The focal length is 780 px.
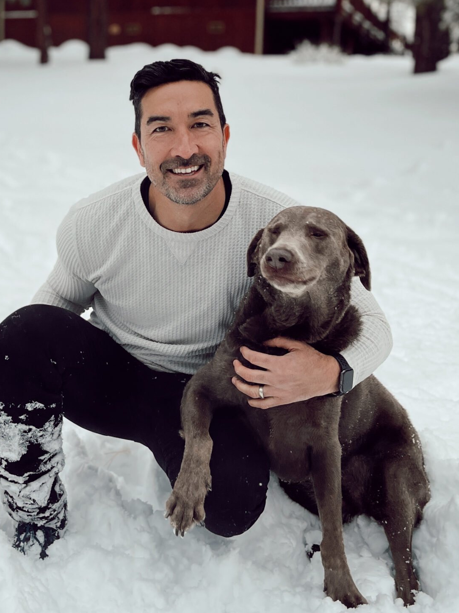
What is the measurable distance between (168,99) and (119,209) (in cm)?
41

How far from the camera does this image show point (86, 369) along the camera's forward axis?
2528mm

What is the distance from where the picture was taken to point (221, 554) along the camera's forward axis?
8.63ft

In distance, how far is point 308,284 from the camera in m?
2.26

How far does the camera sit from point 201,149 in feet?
7.86

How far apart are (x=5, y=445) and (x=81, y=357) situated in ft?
1.18

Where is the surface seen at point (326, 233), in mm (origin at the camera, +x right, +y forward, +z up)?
(286, 2344, 218)

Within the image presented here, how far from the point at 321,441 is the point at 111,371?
73 cm

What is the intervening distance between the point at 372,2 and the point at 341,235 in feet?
42.7

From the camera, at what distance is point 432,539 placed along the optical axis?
267 centimetres

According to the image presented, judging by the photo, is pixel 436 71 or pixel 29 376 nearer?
pixel 29 376

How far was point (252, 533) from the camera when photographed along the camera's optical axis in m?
2.76

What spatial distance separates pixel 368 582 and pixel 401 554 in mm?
136

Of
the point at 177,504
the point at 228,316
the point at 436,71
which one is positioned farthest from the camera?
the point at 436,71

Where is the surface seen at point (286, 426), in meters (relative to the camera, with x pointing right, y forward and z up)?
(0.17, 2.40, -0.36)

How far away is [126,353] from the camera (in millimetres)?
2709

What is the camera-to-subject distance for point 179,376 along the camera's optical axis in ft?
8.89

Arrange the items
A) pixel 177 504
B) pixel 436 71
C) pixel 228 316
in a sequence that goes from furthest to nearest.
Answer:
pixel 436 71 → pixel 228 316 → pixel 177 504

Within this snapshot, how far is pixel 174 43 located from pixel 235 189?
72.9 feet

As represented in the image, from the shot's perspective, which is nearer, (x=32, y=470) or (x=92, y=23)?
(x=32, y=470)

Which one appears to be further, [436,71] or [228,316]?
[436,71]

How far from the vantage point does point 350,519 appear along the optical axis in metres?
2.83

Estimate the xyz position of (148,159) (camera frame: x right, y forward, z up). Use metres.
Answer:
(-0.26, 2.42, 0.46)
